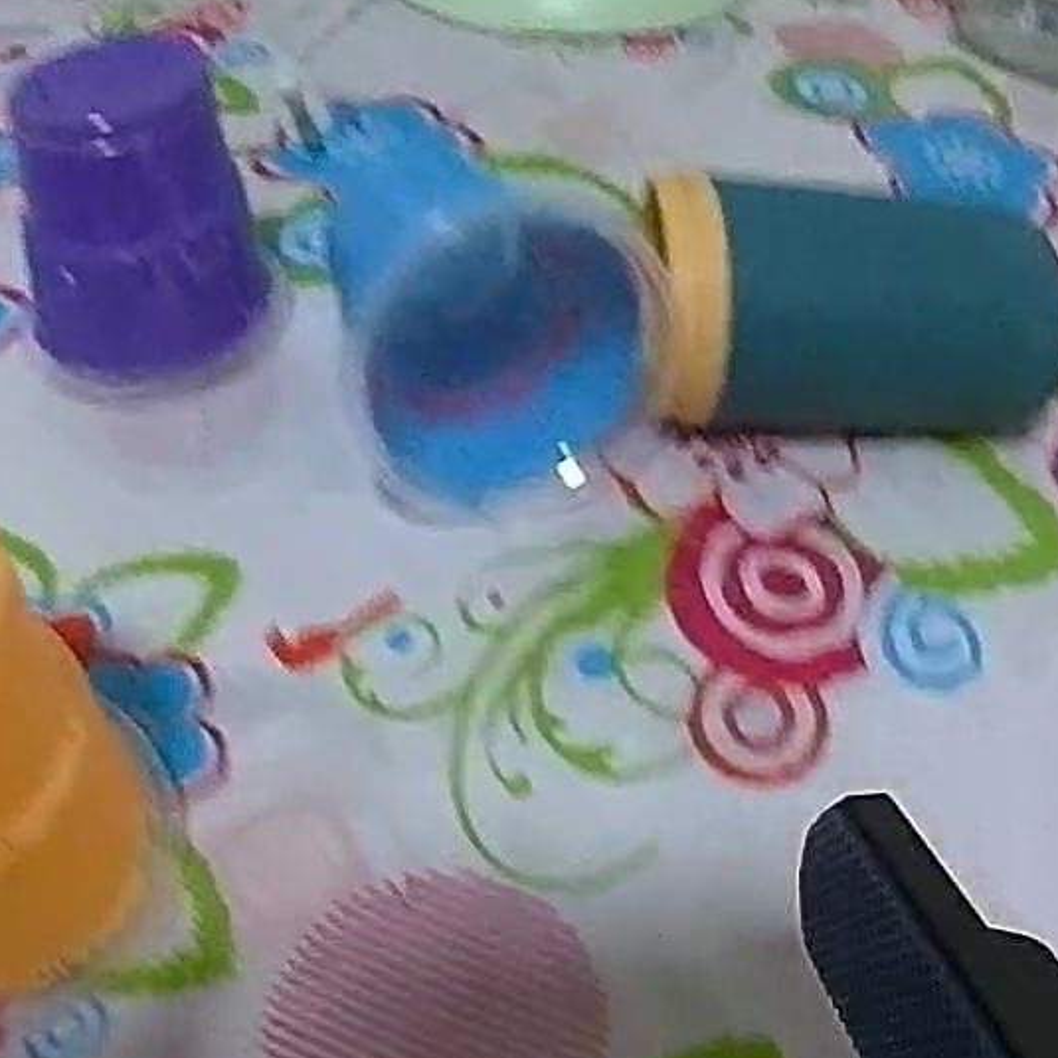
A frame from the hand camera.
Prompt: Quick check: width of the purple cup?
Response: Approx. 5.8 centimeters

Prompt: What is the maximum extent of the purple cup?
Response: Approx. 9.0 centimeters

